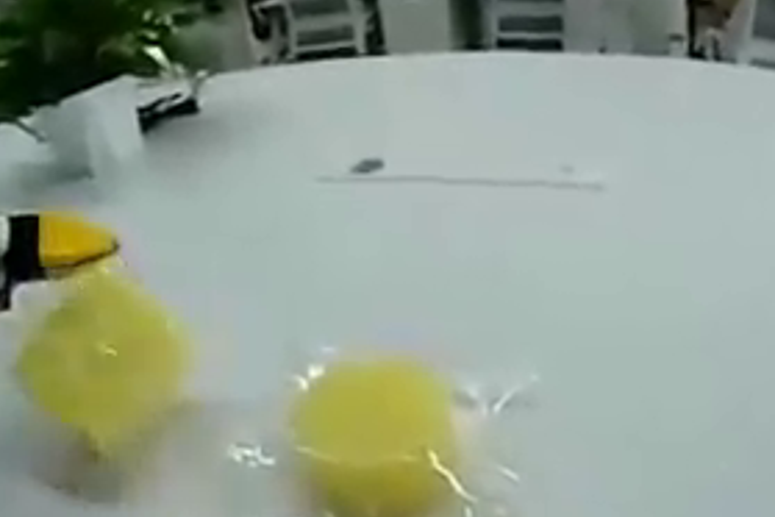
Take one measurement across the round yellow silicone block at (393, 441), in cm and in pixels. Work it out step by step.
Actual size ≈ 7.1 cm
Edges: (299, 455), (453, 433)
Apparent size = √((453 − 299)² + (455 − 433)²) = 156 px
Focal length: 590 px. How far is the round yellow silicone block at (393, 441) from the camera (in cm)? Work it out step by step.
Depth = focal length × actual size ÷ apparent size = 590 × 7.1 ÷ 156 = 26.9 cm
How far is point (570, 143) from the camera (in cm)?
59.7
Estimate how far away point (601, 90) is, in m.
0.756
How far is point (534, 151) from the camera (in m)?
0.590
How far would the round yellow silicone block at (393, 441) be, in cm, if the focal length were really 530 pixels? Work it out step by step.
Depth = focal length × actual size ÷ apparent size = 530 × 7.1 ÷ 156 = 24.1 cm
